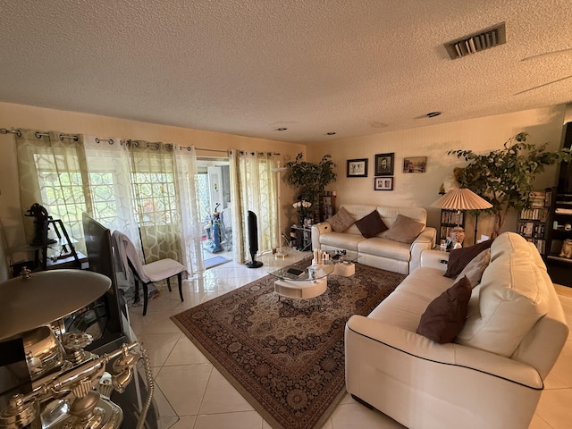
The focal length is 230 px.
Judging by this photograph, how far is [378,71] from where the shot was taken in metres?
1.76

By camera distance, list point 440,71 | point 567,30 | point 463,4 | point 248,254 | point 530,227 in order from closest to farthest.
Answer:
point 463,4
point 567,30
point 440,71
point 530,227
point 248,254

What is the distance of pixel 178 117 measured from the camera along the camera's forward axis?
2.86 metres

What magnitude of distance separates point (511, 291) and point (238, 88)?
2275 millimetres

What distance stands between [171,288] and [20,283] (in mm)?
2911

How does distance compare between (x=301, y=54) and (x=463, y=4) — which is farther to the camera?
(x=301, y=54)

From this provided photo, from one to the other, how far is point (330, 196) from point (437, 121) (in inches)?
91.2

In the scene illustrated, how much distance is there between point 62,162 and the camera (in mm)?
2496

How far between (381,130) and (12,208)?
4.93 meters

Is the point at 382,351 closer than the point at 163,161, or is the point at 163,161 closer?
the point at 382,351

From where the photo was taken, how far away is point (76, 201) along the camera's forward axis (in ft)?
8.56

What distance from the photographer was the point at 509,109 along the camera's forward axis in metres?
2.90

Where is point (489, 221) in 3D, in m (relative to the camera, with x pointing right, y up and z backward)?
(3.03, -0.10, -3.41)

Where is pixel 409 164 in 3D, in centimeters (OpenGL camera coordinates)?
(216, 88, -400)

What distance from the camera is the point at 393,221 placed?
13.2 feet

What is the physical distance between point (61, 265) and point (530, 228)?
5.34 m

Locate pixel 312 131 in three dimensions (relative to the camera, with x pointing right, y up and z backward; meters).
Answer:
(0.45, 1.42, -3.92)

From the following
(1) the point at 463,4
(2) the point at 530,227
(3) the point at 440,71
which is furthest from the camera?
(2) the point at 530,227

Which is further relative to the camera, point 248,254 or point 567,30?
point 248,254

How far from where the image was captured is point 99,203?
9.16ft

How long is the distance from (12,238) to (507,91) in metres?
5.15

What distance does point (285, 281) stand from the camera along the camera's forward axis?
2688 mm

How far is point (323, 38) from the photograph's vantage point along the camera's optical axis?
52.4 inches
